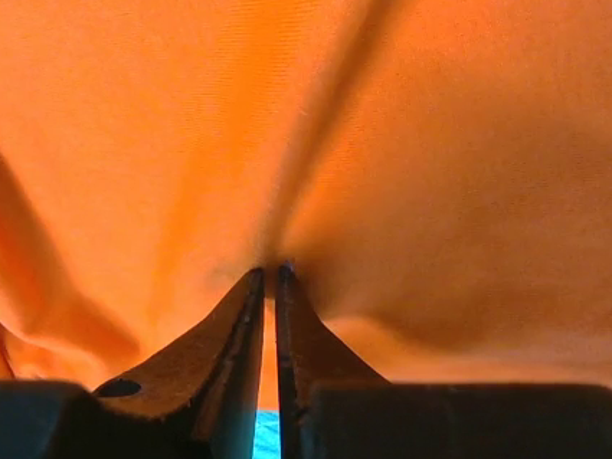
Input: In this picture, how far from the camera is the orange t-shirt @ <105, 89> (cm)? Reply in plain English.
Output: About 12.0 cm from the camera.
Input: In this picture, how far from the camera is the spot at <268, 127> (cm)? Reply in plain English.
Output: About 11.3 cm from the camera.
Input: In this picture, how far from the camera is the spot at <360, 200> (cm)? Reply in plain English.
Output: About 12.0 cm from the camera.
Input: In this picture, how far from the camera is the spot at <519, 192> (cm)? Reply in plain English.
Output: About 10.9 cm from the camera.
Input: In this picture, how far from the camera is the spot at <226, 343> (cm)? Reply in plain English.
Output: About 9.6 cm from the camera.
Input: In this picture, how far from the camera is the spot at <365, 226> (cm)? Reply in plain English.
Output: About 12.5 cm from the camera.
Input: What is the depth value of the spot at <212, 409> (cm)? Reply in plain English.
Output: I'd say 6.3 cm.
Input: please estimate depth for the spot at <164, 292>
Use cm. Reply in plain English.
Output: Close to 16.2 cm.
